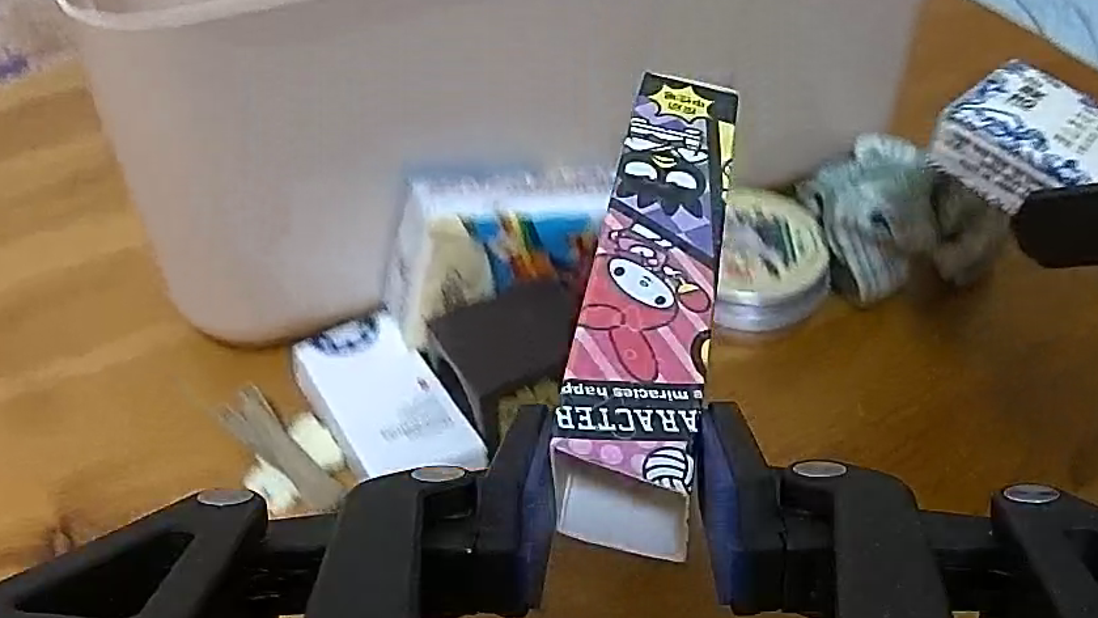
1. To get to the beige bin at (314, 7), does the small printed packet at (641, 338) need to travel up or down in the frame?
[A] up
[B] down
[A] up
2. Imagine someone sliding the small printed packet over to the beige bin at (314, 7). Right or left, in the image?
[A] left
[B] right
[A] left
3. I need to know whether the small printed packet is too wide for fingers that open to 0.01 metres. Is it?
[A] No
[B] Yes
[B] Yes
